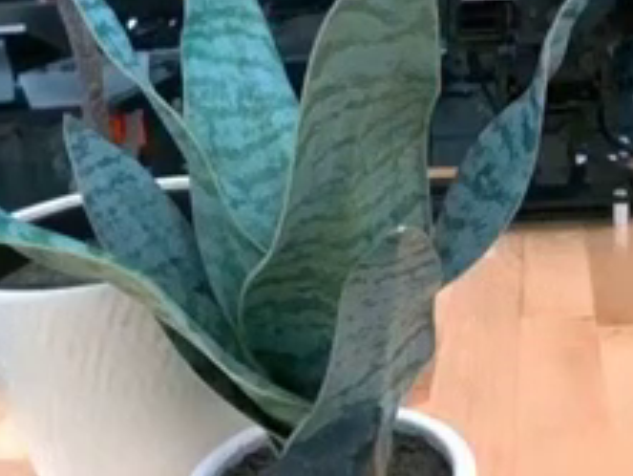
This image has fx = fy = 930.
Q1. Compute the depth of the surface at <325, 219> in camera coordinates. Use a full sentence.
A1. Relative to the camera, the surface at <325, 219> sits at a depth of 8.0 in.

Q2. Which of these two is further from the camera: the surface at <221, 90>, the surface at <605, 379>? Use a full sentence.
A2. Of the surface at <221, 90> and the surface at <605, 379>, the more distant from the viewpoint is the surface at <605, 379>.

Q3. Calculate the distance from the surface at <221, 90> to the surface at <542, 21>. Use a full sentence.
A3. Between the surface at <221, 90> and the surface at <542, 21>, the distance is 12.1 in.

